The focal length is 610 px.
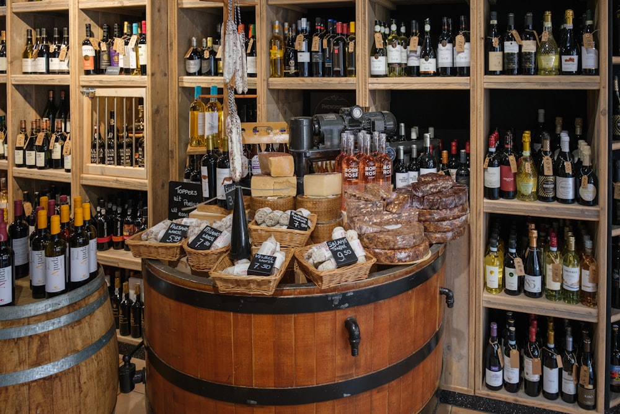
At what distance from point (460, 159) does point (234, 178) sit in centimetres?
122

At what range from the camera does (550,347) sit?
297 cm

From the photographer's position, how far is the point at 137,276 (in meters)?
3.93

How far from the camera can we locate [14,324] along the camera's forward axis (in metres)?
1.94

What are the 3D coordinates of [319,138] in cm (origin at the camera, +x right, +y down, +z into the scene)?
(4, -28, 249)

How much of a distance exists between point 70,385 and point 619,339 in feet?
8.28

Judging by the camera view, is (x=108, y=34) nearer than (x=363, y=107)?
No

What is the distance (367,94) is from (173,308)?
1586 millimetres

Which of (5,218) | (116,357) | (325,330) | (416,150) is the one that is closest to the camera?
(325,330)

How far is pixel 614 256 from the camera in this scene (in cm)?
294

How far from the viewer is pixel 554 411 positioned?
2.94m

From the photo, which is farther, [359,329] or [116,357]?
[116,357]

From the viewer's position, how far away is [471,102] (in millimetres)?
2857

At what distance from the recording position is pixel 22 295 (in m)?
2.12

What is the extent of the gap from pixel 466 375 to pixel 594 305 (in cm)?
71

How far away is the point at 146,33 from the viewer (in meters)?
3.58

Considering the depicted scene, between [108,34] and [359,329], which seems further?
[108,34]

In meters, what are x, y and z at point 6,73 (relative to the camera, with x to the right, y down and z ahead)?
(-2.02, -0.89, 4.09)

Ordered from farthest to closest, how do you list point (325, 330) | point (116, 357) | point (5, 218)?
point (5, 218) → point (116, 357) → point (325, 330)

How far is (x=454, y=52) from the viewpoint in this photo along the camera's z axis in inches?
115

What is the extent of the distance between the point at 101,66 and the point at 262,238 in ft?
7.22

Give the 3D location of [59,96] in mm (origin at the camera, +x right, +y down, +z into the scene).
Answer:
(-1777, -782, 4344)

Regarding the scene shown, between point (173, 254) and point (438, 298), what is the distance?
985mm
